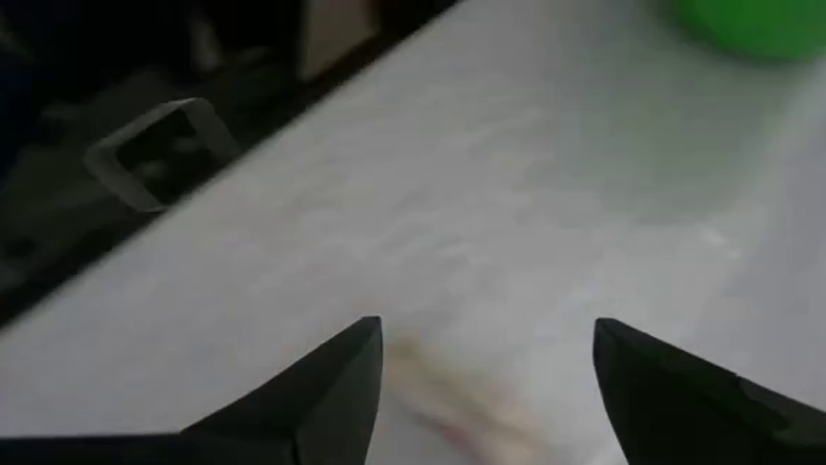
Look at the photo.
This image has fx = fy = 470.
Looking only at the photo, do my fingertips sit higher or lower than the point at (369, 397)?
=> higher
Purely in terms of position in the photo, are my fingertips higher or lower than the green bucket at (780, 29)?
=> lower
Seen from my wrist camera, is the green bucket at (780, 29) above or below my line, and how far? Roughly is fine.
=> 82 mm up
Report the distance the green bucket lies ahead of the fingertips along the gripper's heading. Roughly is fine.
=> 150 mm
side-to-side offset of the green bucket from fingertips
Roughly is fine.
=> 149 mm right
